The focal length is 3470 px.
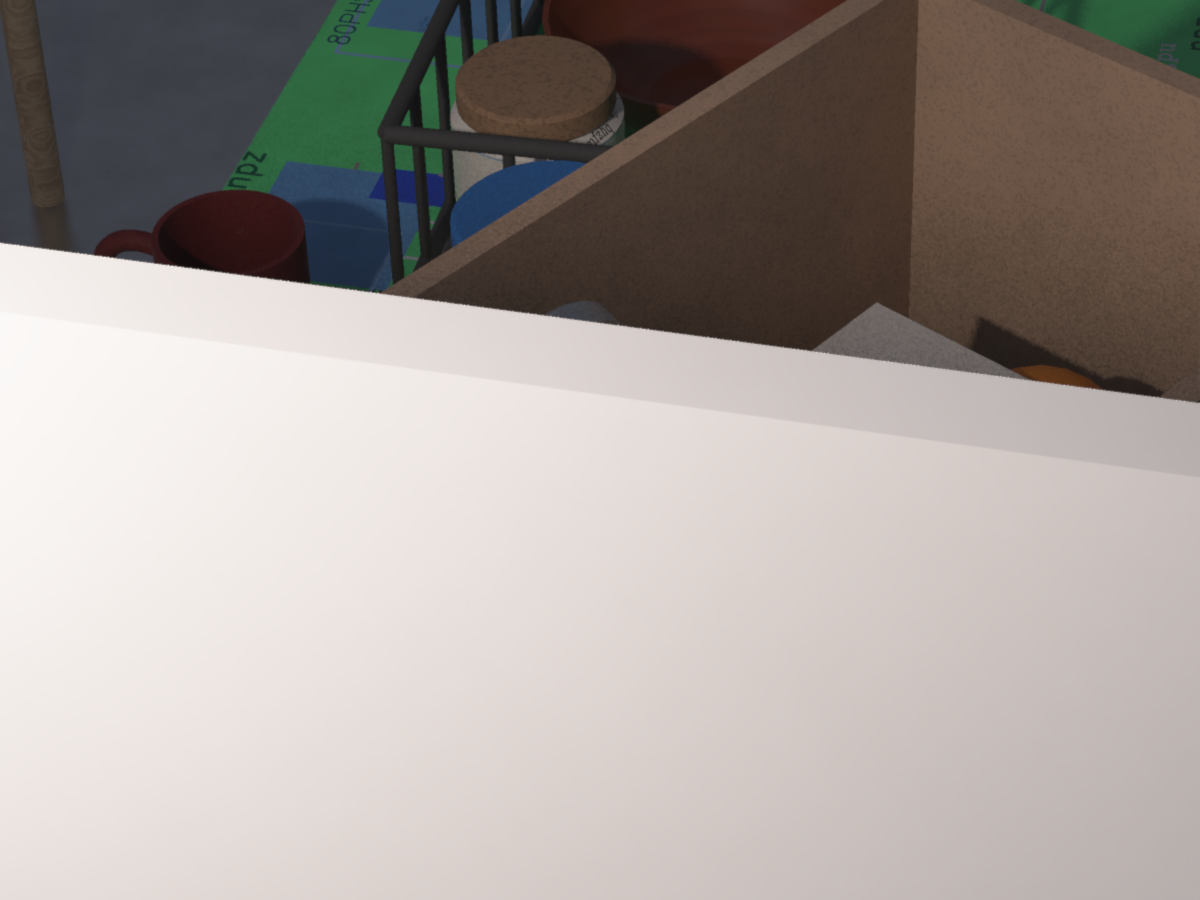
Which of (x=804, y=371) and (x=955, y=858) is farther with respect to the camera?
(x=955, y=858)

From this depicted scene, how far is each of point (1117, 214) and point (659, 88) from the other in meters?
0.403

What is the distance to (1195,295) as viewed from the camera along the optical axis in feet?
4.577

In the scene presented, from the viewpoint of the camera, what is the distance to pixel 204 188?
283.9 cm

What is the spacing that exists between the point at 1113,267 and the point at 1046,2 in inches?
16.74

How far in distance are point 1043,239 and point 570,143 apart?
21.9cm

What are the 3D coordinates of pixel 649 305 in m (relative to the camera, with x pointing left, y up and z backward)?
(-0.020, 0.057, -1.371)

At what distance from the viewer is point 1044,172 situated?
142.1 cm

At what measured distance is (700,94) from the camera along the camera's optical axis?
135.4 cm

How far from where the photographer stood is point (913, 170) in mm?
1477

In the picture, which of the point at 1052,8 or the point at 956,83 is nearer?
the point at 956,83

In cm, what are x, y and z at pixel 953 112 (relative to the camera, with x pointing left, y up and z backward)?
(-14.7, 14.0, -144.2)

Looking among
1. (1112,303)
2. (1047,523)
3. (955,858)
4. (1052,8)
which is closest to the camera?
(1047,523)

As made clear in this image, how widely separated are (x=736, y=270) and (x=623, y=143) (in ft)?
0.331

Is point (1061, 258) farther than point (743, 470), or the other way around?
point (1061, 258)

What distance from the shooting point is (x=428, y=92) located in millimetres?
1765

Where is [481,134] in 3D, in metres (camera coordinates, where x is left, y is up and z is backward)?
(0.052, 0.139, -1.531)

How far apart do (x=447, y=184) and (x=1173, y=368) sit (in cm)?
40.1

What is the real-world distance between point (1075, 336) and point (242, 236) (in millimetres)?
385

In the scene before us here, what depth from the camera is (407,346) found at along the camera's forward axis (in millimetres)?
614

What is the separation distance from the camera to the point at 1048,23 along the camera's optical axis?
138.7cm

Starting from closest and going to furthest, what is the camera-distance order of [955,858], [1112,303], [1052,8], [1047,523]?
[1047,523] < [955,858] < [1112,303] < [1052,8]

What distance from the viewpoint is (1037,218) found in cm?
143.8
